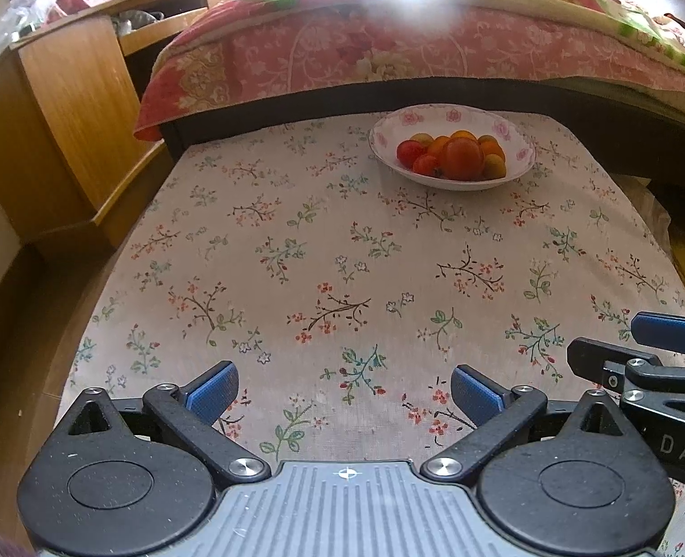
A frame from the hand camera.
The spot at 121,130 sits 71.9 cm from the camera.
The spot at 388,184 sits 33.9 cm from the camera.
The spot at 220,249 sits 30.6 cm from the camera.
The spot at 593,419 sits 6.8 cm from the camera.
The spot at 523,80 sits 38.1 cm from the camera.
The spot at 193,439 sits 6.5 cm from the camera.
